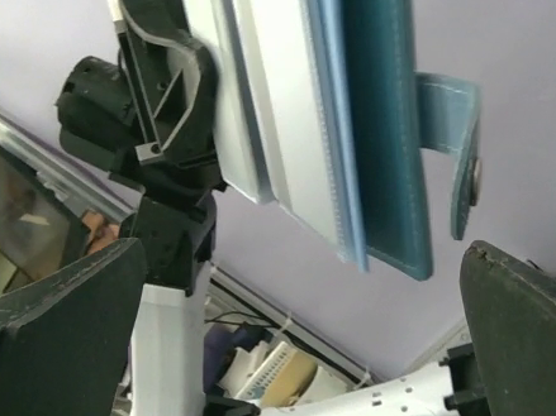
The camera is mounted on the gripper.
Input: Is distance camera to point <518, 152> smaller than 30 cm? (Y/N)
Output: N
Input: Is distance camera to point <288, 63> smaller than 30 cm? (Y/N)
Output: Y
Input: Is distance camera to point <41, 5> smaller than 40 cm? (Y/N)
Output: N
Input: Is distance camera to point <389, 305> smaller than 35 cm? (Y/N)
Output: N
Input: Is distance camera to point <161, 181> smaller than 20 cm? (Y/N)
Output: N
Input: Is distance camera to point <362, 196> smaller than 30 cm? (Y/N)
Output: Y
